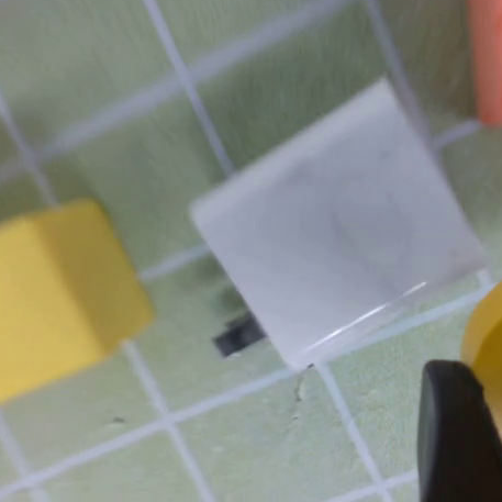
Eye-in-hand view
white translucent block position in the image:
(334, 223)
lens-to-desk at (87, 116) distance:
174 mm
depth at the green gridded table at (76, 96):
173 mm
